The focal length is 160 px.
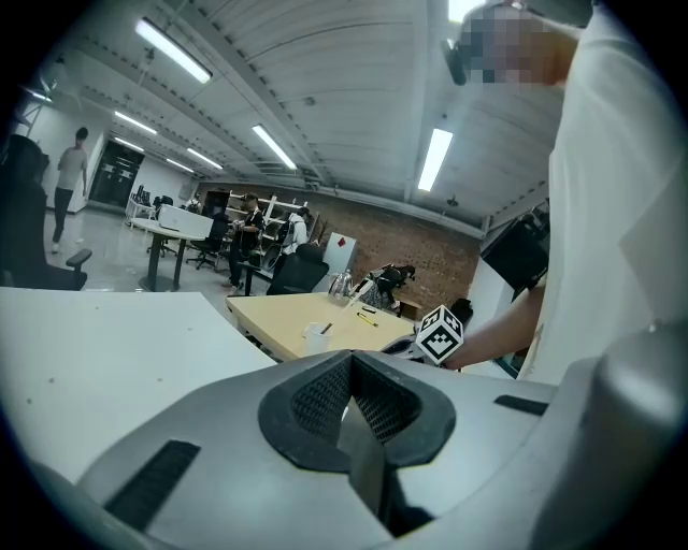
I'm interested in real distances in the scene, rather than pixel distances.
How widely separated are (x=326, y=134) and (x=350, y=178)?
1.306 meters

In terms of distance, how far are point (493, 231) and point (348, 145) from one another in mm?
3205

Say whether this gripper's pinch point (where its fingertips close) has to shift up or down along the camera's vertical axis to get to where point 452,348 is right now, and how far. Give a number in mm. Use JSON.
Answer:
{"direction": "down", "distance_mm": 87}

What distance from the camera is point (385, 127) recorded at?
1708 millimetres

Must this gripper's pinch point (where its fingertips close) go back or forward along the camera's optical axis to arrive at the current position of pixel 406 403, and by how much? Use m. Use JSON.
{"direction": "back", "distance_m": 0.047}

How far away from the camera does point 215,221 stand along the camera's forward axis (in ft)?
8.764

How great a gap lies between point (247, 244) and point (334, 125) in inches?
88.62

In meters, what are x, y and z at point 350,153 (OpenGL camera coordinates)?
(0.059, 2.113, -2.509)

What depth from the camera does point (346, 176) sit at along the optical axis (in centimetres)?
337.2

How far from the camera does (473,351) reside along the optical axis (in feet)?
0.818

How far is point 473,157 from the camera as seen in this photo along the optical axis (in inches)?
60.89

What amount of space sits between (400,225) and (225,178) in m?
5.795

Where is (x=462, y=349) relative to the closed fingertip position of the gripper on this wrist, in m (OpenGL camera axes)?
(0.218, -0.100, -0.152)

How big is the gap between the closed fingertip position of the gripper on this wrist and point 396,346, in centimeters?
30.7

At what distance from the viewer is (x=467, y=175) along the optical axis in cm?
193.1

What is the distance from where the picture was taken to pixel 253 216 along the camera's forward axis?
7.250 ft

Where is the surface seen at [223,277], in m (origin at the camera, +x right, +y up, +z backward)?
(-2.323, -0.109, -2.601)

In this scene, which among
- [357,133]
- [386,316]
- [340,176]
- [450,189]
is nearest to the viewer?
[386,316]

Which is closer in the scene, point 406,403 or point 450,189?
point 406,403

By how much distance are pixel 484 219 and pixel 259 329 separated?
4.075 m

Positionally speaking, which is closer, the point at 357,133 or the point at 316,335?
the point at 316,335

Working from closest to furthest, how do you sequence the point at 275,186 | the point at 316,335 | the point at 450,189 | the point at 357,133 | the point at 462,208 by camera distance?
the point at 316,335 → the point at 357,133 → the point at 450,189 → the point at 462,208 → the point at 275,186

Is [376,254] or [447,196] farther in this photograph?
[376,254]

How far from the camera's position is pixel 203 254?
2.658m

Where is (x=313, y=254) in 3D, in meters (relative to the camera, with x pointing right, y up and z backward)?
(-0.336, 0.175, -1.566)

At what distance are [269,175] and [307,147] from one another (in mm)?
1815

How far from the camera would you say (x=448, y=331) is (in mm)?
253
